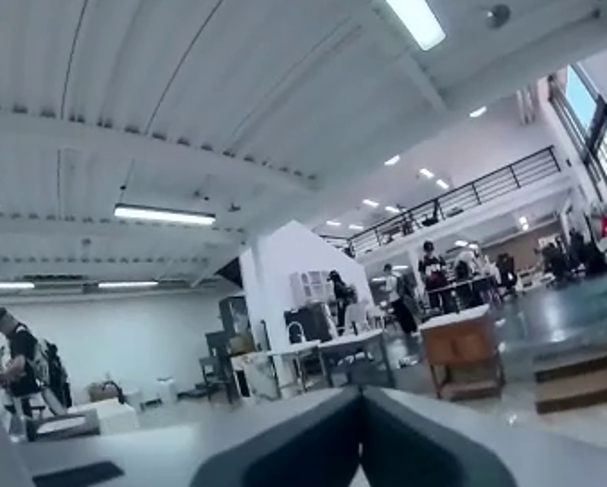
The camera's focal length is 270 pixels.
Where along the depth axis is the spot at <554, 351>, counting from the camera? It's 1.57 metres away.
Quick one: depth of the spot at <112, 234>? Roughly 3.71 metres from the viewpoint.
How far from the camera would you say the spot at <491, 78> is? About 1.90 metres from the camera.
Along the viewing direction, how far away is the spot at <316, 369>? It's about 3.71 metres away.
Identify whichever of the spot at <428, 383> and the spot at <451, 342> lies farther from the camera. The spot at <428, 383> is farther.
The spot at <536, 40> is how far from the camera? I'd estimate 1.53 metres.
